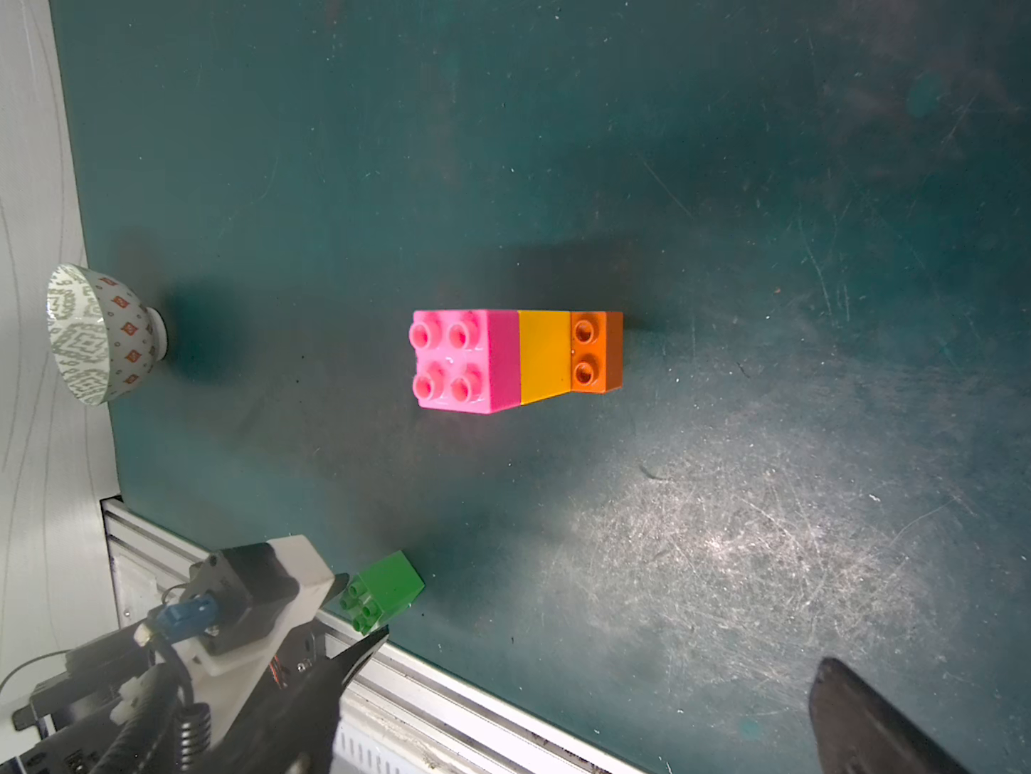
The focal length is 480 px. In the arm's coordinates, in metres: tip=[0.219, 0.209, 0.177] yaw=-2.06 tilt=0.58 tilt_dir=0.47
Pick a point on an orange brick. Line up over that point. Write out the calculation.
Orange brick: at (597, 327)
Where the gripper would land: (724, 484)
Offset right in the image ≈ -0.045 m
Offset up in the image ≈ 0.071 m
Image right, in the arm's axes = (cos(yaw), sin(yaw)) = (cos(-2.06), sin(-2.06)) = (-0.470, -0.883)
Image up, in the arm's axes = (-sin(yaw), cos(yaw)) = (0.883, -0.470)
Move = offset right × image right + offset up × image up = -0.045 × (-0.470, -0.883) + 0.071 × (0.883, -0.470) = (0.084, 0.006) m
Target = tip + move = (0.219, 0.209) + (0.084, 0.006) = (0.303, 0.215) m
Length of the move = √(0.084² + 0.006²) = 0.084 m
Lined up to begin with (within 0.02 m)? 0.084 ≥ 0.02, so no
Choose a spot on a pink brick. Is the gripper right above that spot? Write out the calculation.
Pink brick: at (464, 345)
Where the gripper would land: (724, 484)
Offset right in the image ≈ -0.062 m
Offset up in the image ≈ 0.064 m
Image right, in the arm's axes = (cos(yaw), sin(yaw)) = (cos(-2.06), sin(-2.06)) = (-0.470, -0.883)
Image up, in the arm's axes = (-sin(yaw), cos(yaw)) = (0.883, -0.470)
Move = offset right × image right + offset up × image up = -0.062 × (-0.470, -0.883) + 0.064 × (0.883, -0.470) = (0.086, 0.025) m
Target = tip + move = (0.219, 0.209) + (0.086, 0.025) = (0.305, 0.234) m
Length of the move = √(0.086² + 0.025²) = 0.090 m
Lined up (within 0.02 m)? 0.090 ≥ 0.02, so no
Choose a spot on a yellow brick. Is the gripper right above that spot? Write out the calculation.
Yellow brick: at (545, 327)
Where the gripper would land: (724, 484)
Offset right in the image ≈ -0.056 m
Offset up in the image ≈ 0.071 m
Image right, in the arm's axes = (cos(yaw), sin(yaw)) = (cos(-2.06), sin(-2.06)) = (-0.470, -0.883)
Image up, in the arm's axes = (-sin(yaw), cos(yaw)) = (0.883, -0.470)
Move = offset right × image right + offset up × image up = -0.056 × (-0.470, -0.883) + 0.071 × (0.883, -0.470) = (0.089, 0.016) m
Target = tip + move = (0.219, 0.209) + (0.089, 0.016) = (0.308, 0.225) m
Length of the move = √(0.089² + 0.016²) = 0.090 m
Lined up (within 0.02 m)? 0.090 ≥ 0.02, so no
